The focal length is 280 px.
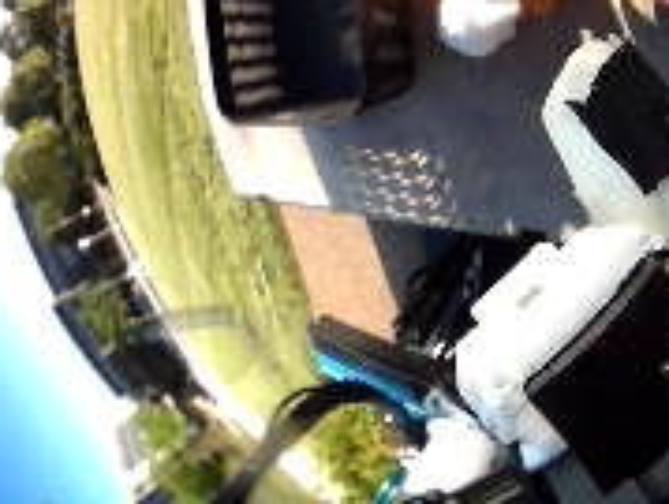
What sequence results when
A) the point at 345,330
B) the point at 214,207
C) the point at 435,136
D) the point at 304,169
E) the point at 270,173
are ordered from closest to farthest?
the point at 435,136
the point at 345,330
the point at 304,169
the point at 270,173
the point at 214,207

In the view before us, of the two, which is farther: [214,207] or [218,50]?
[214,207]

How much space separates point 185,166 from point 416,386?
2.754 m

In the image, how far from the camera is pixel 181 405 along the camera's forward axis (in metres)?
6.014

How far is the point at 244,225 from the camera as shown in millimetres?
2140

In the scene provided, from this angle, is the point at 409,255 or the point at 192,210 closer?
the point at 409,255

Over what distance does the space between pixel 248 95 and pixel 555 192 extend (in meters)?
0.498

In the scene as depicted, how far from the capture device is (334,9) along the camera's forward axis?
32.9cm

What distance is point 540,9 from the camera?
0.159 metres

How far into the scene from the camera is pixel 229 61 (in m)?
0.385

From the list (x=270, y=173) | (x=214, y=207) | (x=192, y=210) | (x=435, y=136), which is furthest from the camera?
(x=192, y=210)

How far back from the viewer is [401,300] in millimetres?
1439

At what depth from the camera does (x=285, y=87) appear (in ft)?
1.535

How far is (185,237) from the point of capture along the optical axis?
3.635m

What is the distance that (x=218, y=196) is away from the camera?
7.281 ft

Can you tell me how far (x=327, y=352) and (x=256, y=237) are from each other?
67.40 inches

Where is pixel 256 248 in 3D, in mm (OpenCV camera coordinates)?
(-609, -18, 2192)

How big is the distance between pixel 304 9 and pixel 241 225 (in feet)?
6.416

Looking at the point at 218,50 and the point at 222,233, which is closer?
the point at 218,50

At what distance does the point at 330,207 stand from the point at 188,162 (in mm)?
2308

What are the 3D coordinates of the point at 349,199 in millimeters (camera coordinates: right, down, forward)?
(28, -100, 539)

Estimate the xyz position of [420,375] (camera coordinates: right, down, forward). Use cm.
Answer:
(11.6, 17.7, 37.8)

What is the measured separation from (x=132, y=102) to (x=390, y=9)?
4.103 meters
